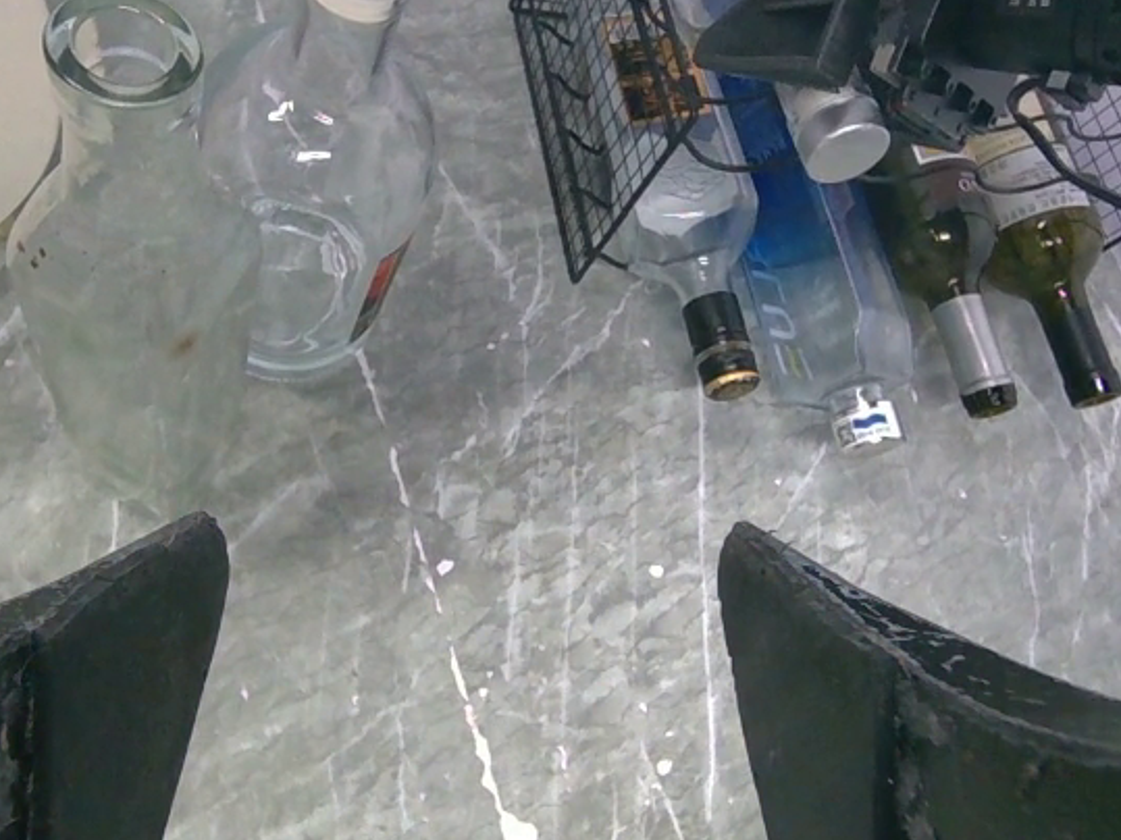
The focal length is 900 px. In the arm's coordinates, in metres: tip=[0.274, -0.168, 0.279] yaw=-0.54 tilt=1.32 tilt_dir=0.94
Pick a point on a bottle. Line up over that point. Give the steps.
Bottle: pixel (317, 109)
Going straight down, the gripper lands at: (283, 703)
Error right in the image ≈ -0.027 m, ignoring height (the point only appears right of the landing spot because of the viewpoint)
Error up in the image ≈ 0.172 m
Image right, in the arm's axes = (cos(yaw), sin(yaw)) = (cos(-0.54), sin(-0.54)) = (0.858, -0.514)
Image up, in the arm's axes = (-sin(yaw), cos(yaw)) = (0.514, 0.858)
Move = error right · image right + error up · image up = -0.027 · (0.858, -0.514) + 0.172 · (0.514, 0.858) = (0.065, 0.161) m
Goal = tip + move = (0.274, -0.168) + (0.065, 0.161) = (0.339, -0.007) m
Distance to move = √(0.065² + 0.161²) = 0.174 m
Already lined up (within 0.02 m)? 0.174 ≥ 0.02, so no
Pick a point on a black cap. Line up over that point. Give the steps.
Black cap: pixel (726, 366)
Going straight down, the gripper lands at: (283, 703)
Error right in the image ≈ 0.189 m
Error up in the image ≈ 0.163 m
Image right, in the arm's axes = (cos(yaw), sin(yaw)) = (cos(-0.54), sin(-0.54)) = (0.858, -0.514)
Image up, in the arm's axes = (-sin(yaw), cos(yaw)) = (0.514, 0.858)
Move = error right · image right + error up · image up = 0.189 · (0.858, -0.514) + 0.163 · (0.514, 0.858) = (0.246, 0.043) m
Goal = tip + move = (0.274, -0.168) + (0.246, 0.043) = (0.520, -0.125) m
Distance to move = √(0.246² + 0.043²) = 0.250 m
Already lined up (within 0.02 m)? 0.250 ≥ 0.02, so no
